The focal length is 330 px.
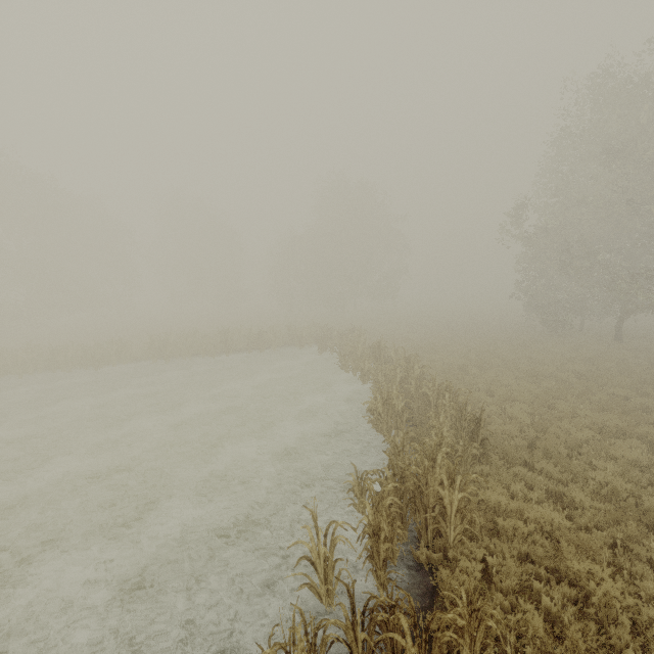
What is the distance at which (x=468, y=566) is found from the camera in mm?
5812

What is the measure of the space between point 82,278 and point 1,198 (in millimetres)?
10913

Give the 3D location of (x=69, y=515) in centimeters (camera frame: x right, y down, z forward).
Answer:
(-671, 492, 853)

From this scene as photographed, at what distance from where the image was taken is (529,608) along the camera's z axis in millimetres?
4895

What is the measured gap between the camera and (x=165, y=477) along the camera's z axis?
398 inches

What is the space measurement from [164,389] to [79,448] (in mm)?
5889

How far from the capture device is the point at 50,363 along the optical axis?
22156 mm

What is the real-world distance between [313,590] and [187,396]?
13252mm

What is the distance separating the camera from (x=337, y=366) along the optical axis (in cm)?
2127

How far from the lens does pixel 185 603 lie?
600cm

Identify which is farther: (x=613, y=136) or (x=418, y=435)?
(x=613, y=136)

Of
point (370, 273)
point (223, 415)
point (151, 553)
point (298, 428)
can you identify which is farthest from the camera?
point (370, 273)

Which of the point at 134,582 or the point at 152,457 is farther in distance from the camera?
the point at 152,457

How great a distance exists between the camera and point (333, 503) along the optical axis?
8.41 meters

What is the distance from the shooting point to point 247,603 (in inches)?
232

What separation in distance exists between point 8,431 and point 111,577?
1073 centimetres

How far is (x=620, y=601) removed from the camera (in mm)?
5020

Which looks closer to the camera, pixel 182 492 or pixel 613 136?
pixel 182 492

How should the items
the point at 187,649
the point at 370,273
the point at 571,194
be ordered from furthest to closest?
1. the point at 370,273
2. the point at 571,194
3. the point at 187,649

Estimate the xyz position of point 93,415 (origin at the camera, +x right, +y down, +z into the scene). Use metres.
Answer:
(-10.50, 3.97, 14.70)

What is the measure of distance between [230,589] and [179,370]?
16.9 metres

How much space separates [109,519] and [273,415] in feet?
22.7
